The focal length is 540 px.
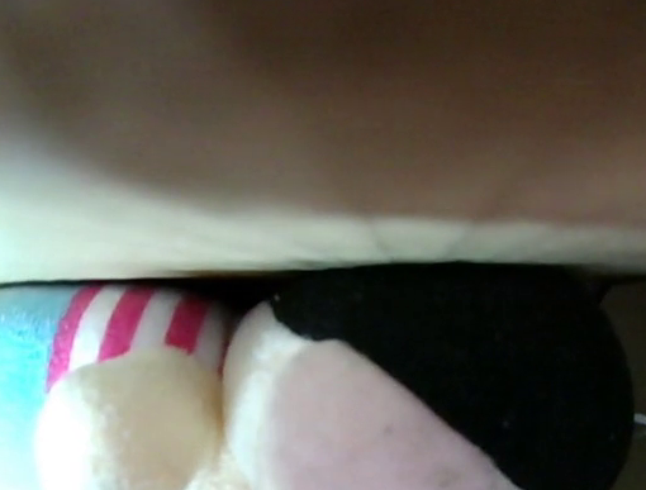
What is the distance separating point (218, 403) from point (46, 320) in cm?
3.8

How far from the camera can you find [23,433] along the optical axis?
8.5 centimetres

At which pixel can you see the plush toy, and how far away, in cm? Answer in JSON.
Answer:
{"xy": [371, 457], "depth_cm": 6.4}

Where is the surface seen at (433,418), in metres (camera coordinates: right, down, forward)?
(0.015, 0.023, 0.068)

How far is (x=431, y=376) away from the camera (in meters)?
0.07

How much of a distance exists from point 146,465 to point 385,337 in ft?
0.13

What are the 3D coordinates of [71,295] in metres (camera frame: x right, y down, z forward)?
(-0.049, 0.009, 0.094)

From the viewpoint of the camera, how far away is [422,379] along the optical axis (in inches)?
2.80

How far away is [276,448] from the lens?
0.07 meters

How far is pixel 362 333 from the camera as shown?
0.245 ft

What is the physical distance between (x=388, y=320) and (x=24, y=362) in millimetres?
69

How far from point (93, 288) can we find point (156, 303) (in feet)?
0.05

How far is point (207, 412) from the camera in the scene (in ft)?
0.27

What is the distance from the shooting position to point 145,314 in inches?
3.56

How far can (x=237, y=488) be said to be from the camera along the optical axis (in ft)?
0.27
